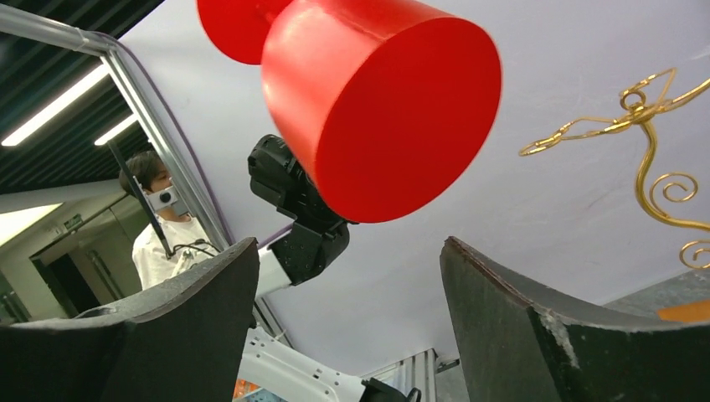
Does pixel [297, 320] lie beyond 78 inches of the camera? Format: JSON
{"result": false}
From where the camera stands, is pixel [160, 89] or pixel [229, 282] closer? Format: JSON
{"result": "pixel [229, 282]"}
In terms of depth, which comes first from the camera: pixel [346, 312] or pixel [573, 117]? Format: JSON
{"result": "pixel [573, 117]"}
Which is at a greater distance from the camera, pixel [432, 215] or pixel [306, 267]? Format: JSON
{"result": "pixel [432, 215]"}
